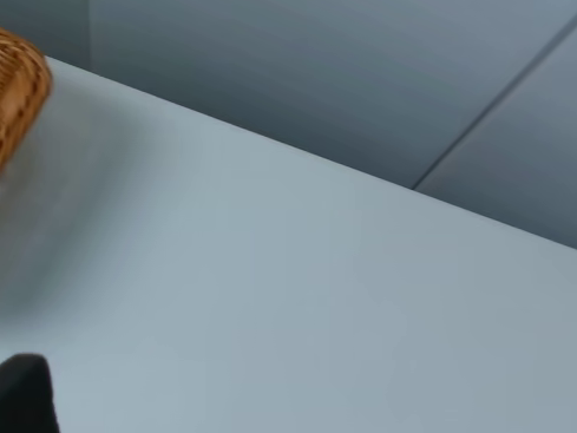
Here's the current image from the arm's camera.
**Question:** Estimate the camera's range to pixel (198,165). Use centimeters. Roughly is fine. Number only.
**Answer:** 60

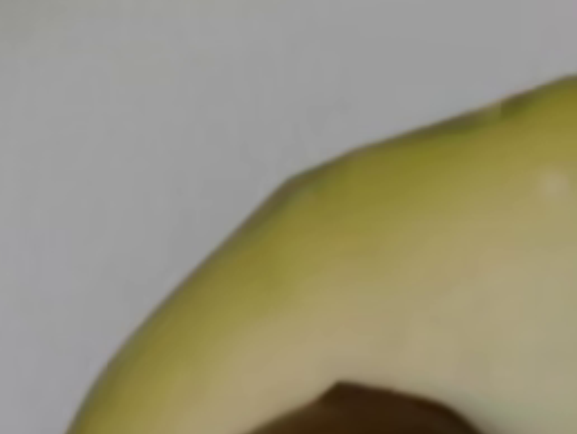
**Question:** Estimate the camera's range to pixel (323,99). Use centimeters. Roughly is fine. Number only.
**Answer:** 16

